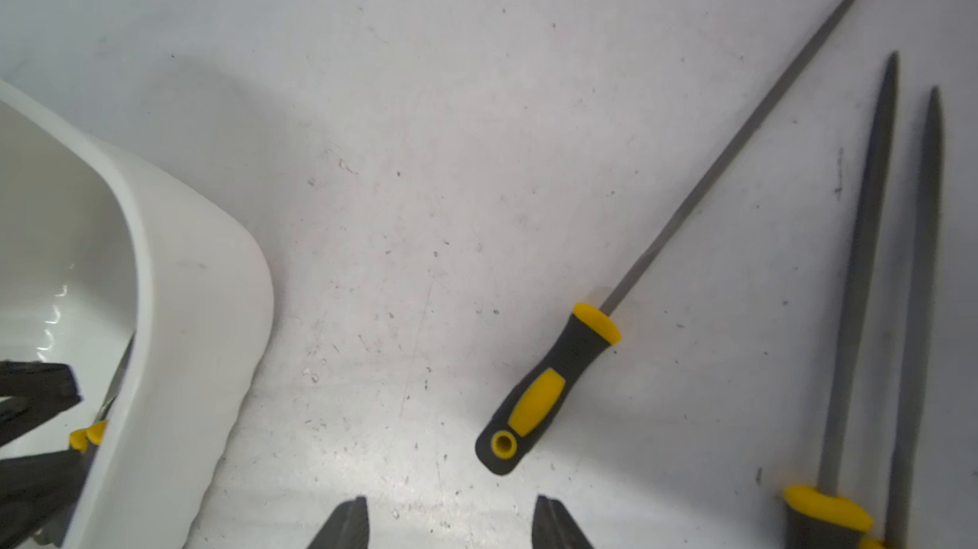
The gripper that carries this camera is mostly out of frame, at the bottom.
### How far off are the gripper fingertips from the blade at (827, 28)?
171 mm

